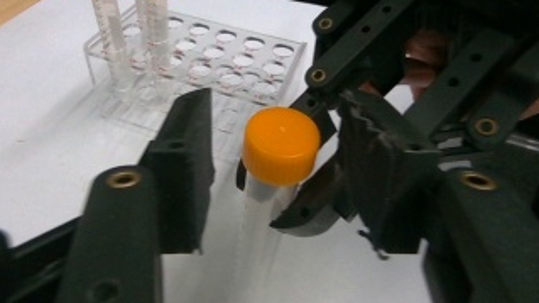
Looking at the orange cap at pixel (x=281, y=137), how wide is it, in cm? ~1.9 cm
